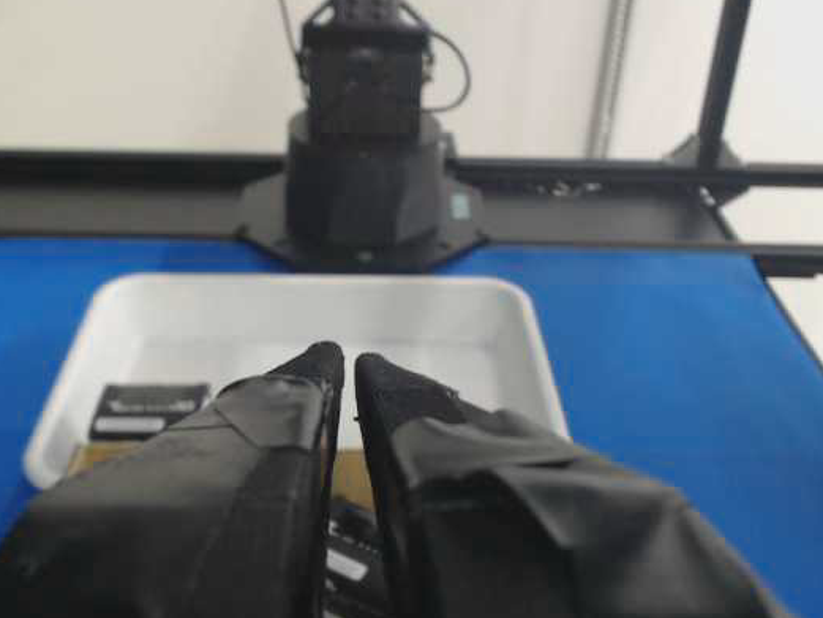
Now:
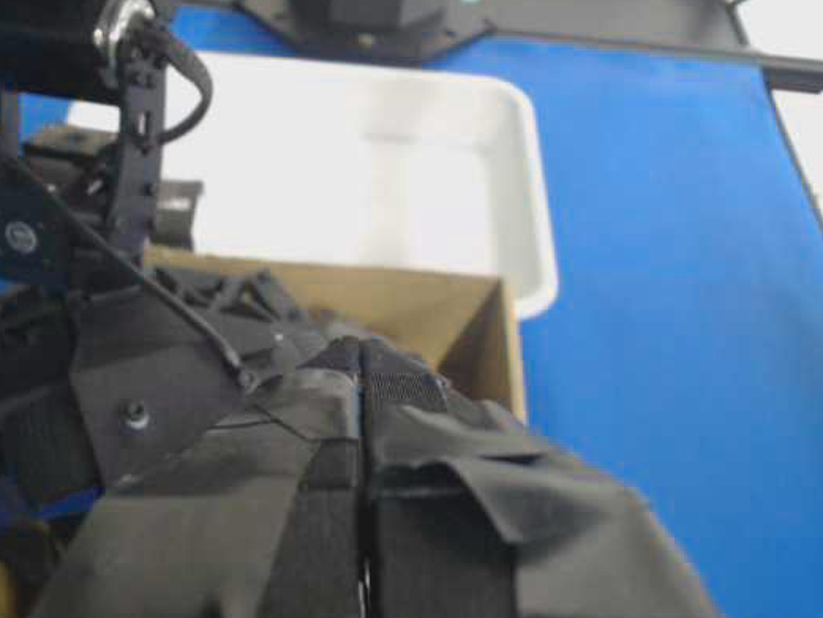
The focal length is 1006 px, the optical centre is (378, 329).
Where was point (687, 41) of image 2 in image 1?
[676, 240]
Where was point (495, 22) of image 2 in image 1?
[487, 234]
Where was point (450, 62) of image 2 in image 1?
[448, 270]
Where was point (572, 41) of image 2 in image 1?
[564, 247]
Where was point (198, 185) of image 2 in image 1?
[203, 388]
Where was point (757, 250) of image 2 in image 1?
[775, 420]
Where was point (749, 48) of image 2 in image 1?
[737, 241]
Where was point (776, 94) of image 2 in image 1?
[772, 280]
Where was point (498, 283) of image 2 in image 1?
hidden
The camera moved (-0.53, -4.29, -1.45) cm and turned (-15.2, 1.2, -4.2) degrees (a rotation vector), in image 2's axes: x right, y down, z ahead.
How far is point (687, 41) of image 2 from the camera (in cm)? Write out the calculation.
In image 1: (676, 240)
Lens distortion: small
With the camera's turn undone = (676, 240) rotated by (15.2, -1.2, 4.2) degrees = (686, -17)
Parallax in y = -17 - 41 = -58 px
Pixels from centre = -17 - 329 = -346 px
Depth = (focal length * move down - pixels from centre * move ahead) / parallax = (1006 * (-4.29) - (-346) * (-1.45)) / (-58) = (-4315.74 - 501.7) / (-58) = -4817.44 / (-58) = 83.1 cm
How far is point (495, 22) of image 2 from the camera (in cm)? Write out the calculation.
In image 1: (487, 234)
Lens distortion: small
With the camera's turn undone = (487, 234) rotated by (15.2, -1.2, 4.2) degrees = (489, -40)
Parallax in y = -40 - 22 = -62 px
Pixels from centre = -40 - 329 = -369 px
Depth = (focal length * move down - pixels from centre * move ahead) / parallax = (1006 * (-4.29) - (-369) * (-1.45)) / (-62) = (-4315.74 - 535.05) / (-62) = -4850.79 / (-62) = 78.2 cm
